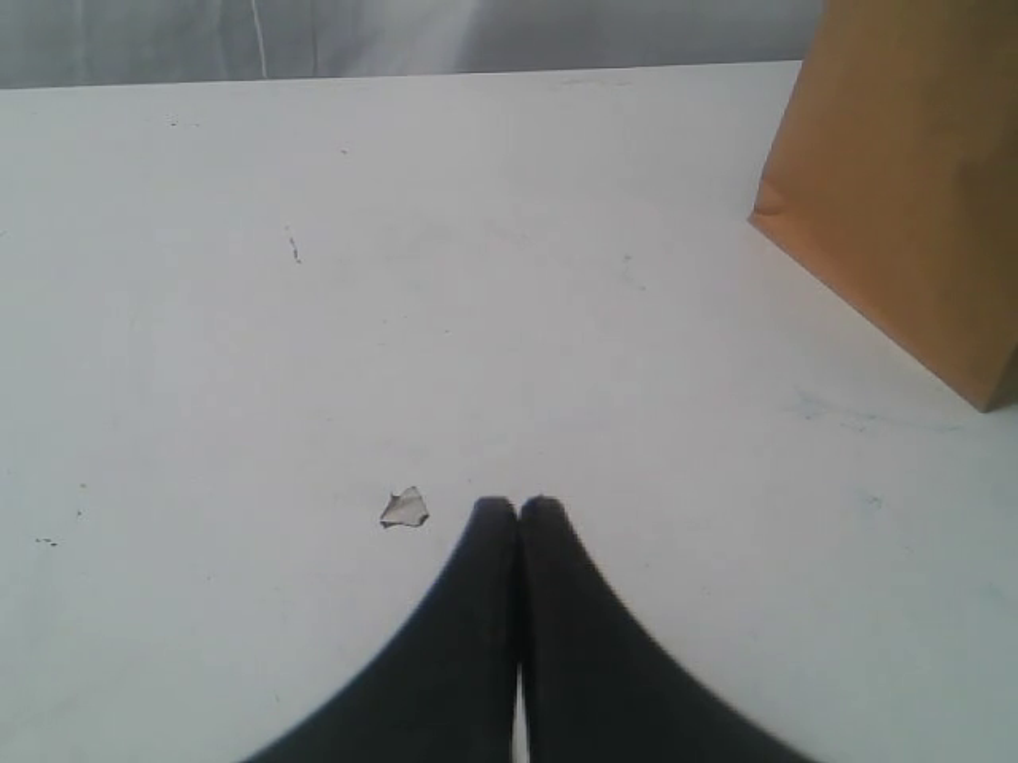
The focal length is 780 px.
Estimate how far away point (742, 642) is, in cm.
31.9
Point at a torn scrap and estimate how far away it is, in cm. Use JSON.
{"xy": [404, 509], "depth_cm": 35.3}
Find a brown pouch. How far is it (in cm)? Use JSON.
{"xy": [888, 186], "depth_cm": 45.8}
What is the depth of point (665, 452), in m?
0.40
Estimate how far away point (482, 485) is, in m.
0.37
